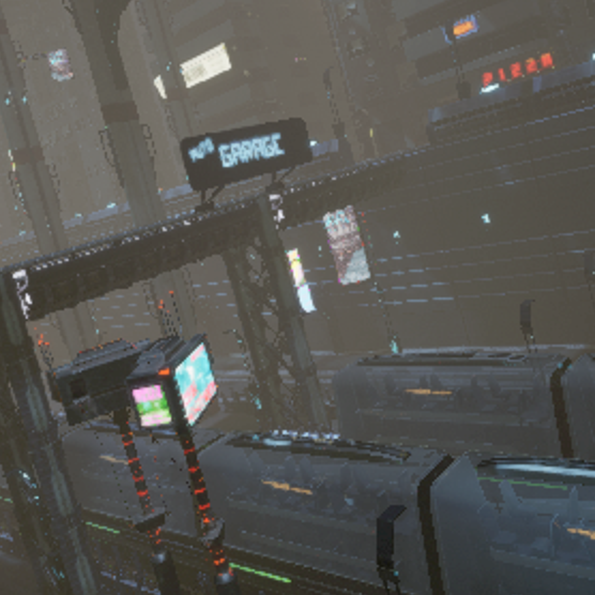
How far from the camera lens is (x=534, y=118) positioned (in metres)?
36.8

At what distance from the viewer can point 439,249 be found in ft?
139

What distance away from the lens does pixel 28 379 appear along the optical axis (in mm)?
22323

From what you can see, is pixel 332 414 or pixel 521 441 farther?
pixel 332 414

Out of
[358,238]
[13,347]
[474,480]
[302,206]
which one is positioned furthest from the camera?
[358,238]

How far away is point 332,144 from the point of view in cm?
4494

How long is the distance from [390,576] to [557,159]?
27.9 meters

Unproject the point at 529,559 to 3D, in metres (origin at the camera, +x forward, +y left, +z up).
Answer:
(15.92, -4.72, -5.41)

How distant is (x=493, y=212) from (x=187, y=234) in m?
19.4

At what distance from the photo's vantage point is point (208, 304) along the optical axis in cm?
5515

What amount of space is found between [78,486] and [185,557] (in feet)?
22.7

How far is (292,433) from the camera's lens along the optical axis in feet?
111

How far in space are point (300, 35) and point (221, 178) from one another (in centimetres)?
4705

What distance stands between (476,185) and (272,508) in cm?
2478

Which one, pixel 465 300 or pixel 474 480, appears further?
pixel 465 300

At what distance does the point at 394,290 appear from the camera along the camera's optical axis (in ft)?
146

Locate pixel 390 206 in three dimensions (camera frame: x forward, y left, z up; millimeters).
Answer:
(42869, -5444, 5766)

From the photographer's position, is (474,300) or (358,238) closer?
(474,300)

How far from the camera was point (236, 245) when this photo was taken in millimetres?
30795

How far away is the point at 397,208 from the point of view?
4259 cm

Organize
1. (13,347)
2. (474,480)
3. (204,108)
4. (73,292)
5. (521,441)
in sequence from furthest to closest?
1. (204,108)
2. (521,441)
3. (73,292)
4. (13,347)
5. (474,480)

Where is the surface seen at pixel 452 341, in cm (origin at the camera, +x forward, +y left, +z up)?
(4350, -900, -240)

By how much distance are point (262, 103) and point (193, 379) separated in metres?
51.1
